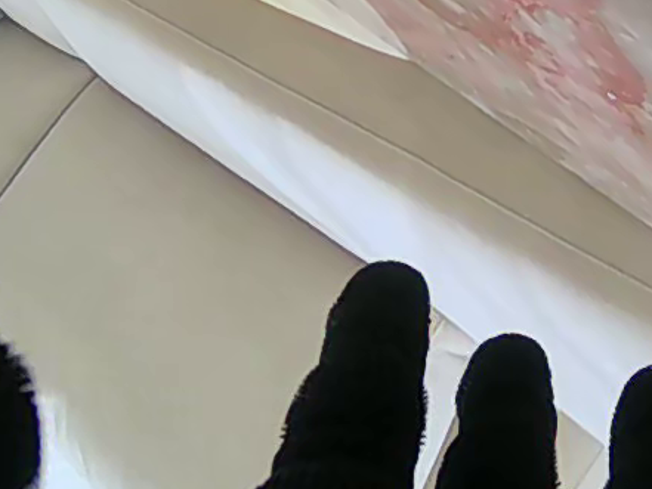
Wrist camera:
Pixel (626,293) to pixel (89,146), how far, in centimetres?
41.8 cm

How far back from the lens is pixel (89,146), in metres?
0.653 m

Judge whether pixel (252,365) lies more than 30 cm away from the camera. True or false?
true

